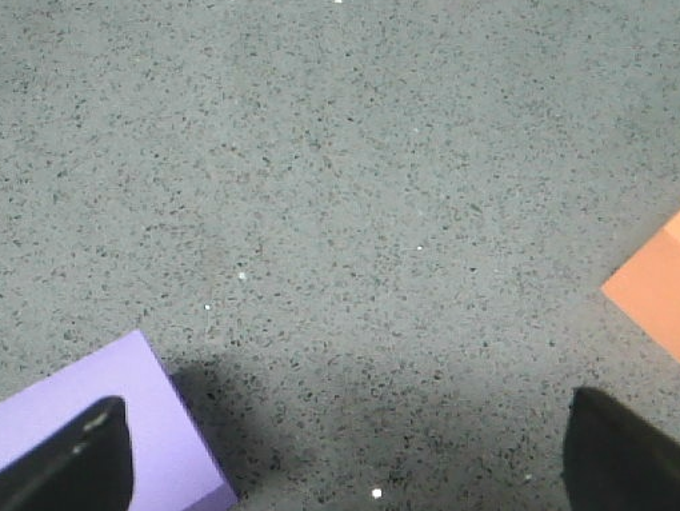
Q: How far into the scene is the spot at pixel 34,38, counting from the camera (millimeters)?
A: Close to 345 millimeters.
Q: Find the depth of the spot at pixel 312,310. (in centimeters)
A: Approximately 29.2 centimeters.
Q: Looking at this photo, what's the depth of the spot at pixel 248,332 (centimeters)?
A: Close to 28.6 centimeters.
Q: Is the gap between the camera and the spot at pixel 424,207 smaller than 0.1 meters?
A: no
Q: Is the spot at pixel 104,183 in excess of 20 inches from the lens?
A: no
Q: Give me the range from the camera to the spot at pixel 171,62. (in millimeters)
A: It's about 345 millimeters away.
